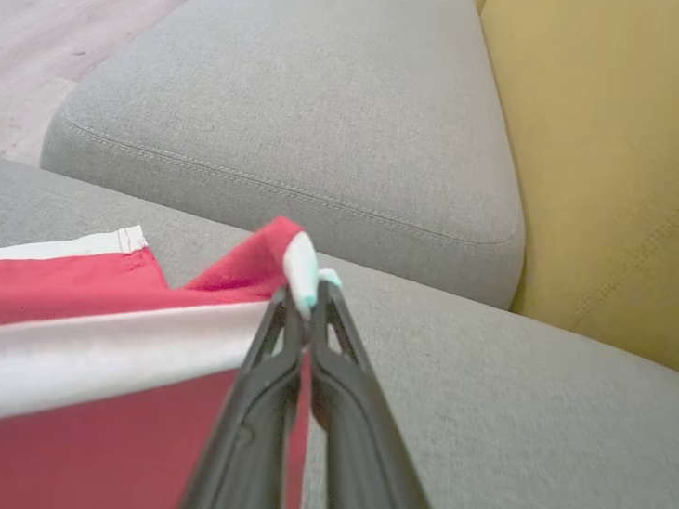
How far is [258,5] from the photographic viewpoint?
2.364 ft

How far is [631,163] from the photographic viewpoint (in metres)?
0.44

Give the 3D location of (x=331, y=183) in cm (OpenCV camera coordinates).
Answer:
(-0.9, -7.4, 48.0)

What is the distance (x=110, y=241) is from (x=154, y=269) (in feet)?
0.14

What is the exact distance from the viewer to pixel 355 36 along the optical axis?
710 mm

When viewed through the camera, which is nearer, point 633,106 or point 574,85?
point 633,106

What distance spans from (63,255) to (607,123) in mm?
515

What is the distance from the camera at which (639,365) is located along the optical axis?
0.39 metres

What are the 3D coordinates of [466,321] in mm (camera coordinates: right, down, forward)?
(95, 51, 354)

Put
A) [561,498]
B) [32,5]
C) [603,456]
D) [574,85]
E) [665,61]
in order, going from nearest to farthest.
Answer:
1. [561,498]
2. [603,456]
3. [665,61]
4. [574,85]
5. [32,5]

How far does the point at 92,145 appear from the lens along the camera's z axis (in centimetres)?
46.1

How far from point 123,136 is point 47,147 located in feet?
0.30

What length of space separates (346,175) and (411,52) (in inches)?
13.98

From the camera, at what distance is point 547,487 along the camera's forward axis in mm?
263

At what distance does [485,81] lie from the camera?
771mm

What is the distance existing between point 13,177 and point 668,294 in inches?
21.82

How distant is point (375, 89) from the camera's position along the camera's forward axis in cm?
60.4

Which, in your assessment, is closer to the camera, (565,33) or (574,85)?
(574,85)

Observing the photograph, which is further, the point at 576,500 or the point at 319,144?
the point at 319,144

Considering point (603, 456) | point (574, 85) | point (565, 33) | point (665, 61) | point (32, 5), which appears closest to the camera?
point (603, 456)

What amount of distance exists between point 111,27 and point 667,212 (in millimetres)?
1519

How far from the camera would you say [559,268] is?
1.628ft

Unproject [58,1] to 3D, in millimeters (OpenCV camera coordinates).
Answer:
(-905, -821, 1403)
